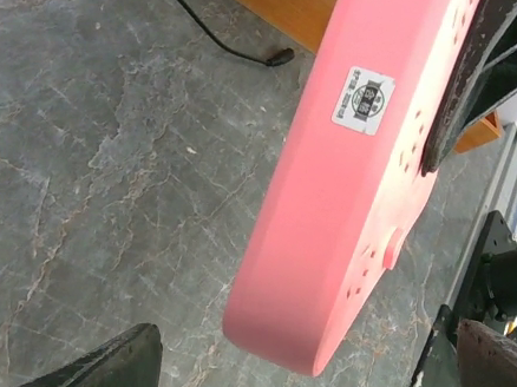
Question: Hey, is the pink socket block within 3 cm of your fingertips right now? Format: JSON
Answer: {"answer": false}

